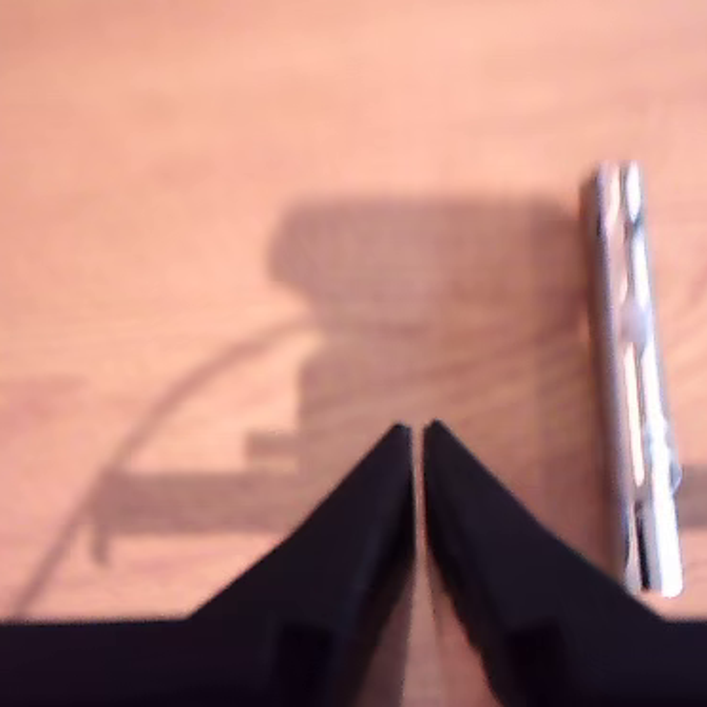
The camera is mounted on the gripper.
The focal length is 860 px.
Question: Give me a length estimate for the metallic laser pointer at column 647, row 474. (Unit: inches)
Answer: 4.3 inches

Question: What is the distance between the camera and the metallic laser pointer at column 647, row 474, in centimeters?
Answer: 21.0 centimeters

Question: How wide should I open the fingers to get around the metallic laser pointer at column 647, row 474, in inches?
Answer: 0.6 inches

